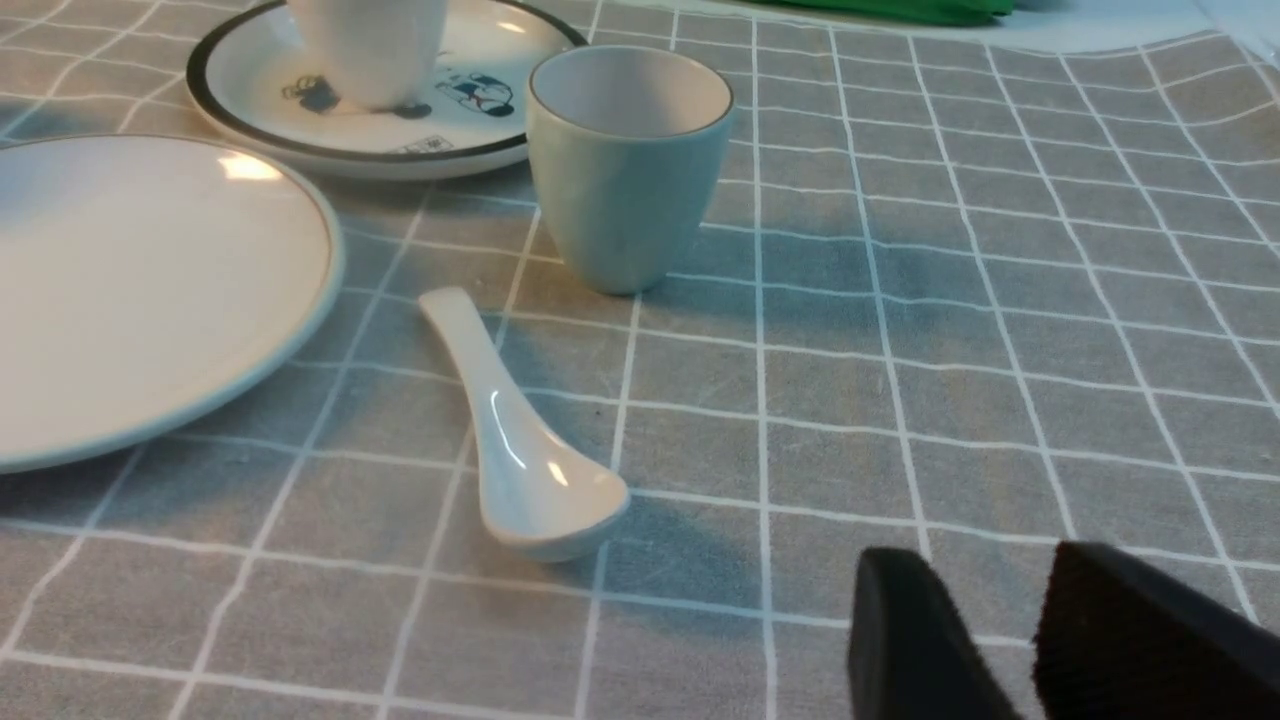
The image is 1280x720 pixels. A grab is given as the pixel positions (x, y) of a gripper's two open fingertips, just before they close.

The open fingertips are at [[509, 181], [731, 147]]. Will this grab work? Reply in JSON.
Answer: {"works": true}

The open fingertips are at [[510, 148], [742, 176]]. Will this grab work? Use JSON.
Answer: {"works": true}

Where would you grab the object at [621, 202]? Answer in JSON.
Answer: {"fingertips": [[503, 153], [747, 174]]}

